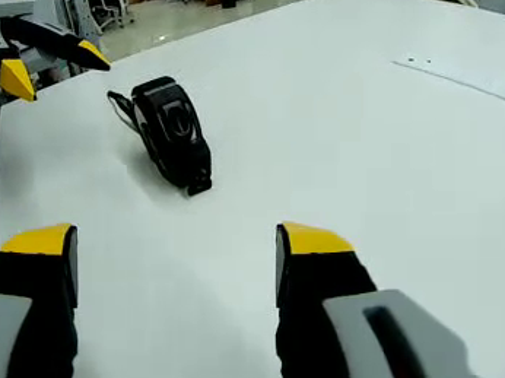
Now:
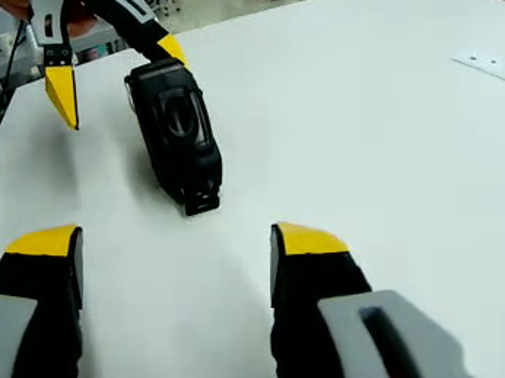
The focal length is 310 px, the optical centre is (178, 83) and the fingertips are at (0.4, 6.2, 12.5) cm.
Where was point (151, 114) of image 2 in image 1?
[156, 121]
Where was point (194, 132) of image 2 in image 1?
[190, 132]
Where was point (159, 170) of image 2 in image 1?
[163, 163]
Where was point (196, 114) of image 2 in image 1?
[191, 119]
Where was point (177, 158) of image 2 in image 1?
[179, 152]
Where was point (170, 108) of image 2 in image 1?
[172, 115]
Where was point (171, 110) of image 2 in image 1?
[174, 116]
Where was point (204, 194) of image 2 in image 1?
[201, 178]
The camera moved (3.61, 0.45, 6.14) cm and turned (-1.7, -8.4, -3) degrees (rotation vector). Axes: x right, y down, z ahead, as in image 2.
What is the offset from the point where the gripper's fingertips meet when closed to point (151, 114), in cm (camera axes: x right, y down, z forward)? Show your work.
Match in image 1: (156, 121)
Lens distortion: small
With the camera's turn undone = (156, 121) rotated by (1.7, 8.4, 3) degrees = (200, 112)
Shift in x = 200 - 151 = 49 px
Pixels from centre = 200 - 178 = 22 px
Depth = (focal length * move right - pixels from centre * move ahead) / shift = (310 * 3.61 - 22 * 6.14) / 49 = (1119.1 - 135.08) / 49 = 984.02 / 49 = 20.1 cm
Right of the camera = (x - centre x) * depth / focal length = (151 - 178) * 20.1 / 310 = -1.8 cm
Down from the camera = (y - centre y) * depth / focal length = (114 - 83) * 20.1 / 310 = 2.0 cm
From the fingertips = (right, down, depth) - fingertips = (-1.8, 2.0, 20.1) - (0.4, 6.2, 12.5) = (-2.2, -4.2, 7.6) cm
Would closing now pinch that exact spot? no
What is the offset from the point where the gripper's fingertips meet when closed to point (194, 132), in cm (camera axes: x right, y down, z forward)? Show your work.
Match in image 1: (190, 132)
Lens distortion: small
With the camera's turn undone = (190, 132) rotated by (1.7, 8.4, 3) degrees = (234, 125)
Shift in x = 234 - 194 = 40 px
Pixels from centre = 234 - 178 = 56 px
Depth = (focal length * move right - pixels from centre * move ahead) / shift = (310 * 3.61 - 56 * 6.14) / 40 = (1119.1 - 343.84) / 40 = 775.26 / 40 = 19.4 cm
Right of the camera = (x - centre x) * depth / focal length = (194 - 178) * 19.4 / 310 = 1.0 cm
Down from the camera = (y - centre y) * depth / focal length = (132 - 83) * 19.4 / 310 = 3.1 cm
From the fingertips = (right, down, depth) - fingertips = (1.0, 3.1, 19.4) - (0.4, 6.2, 12.5) = (0.6, -3.1, 6.9) cm
Would closing now pinch that exact spot? no
